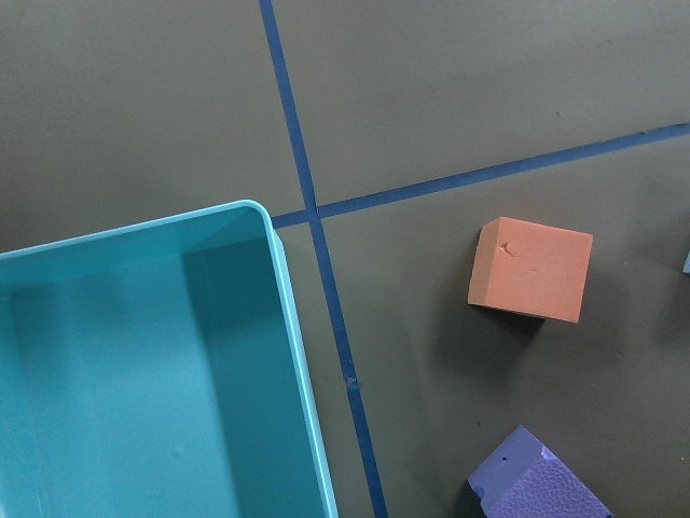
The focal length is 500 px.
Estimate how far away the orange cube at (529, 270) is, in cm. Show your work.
Real size ≈ 6.0 cm
Edges: (521, 313), (539, 224)
Size in pixels = √((539 − 521)² + (313 − 224)²) = 91 px
Depth = focal length × real size ÷ size in pixels = 500 × 6.0 ÷ 91 = 33.0 cm
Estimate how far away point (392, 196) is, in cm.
39.4
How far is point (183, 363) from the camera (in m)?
0.39
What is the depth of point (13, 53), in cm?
40.4
